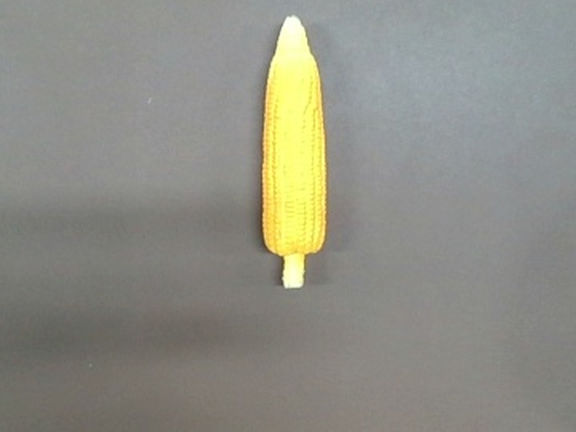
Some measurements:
pixel [8, 13] range from camera = 50.7 centimetres
depth reading for pixel [10, 237] = 53.1 centimetres
pixel [132, 66] range from camera = 51.2 centimetres
pixel [244, 56] camera depth = 51.0 centimetres
distance from camera to pixel [189, 84] = 51.3 centimetres
pixel [328, 26] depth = 50.6 centimetres
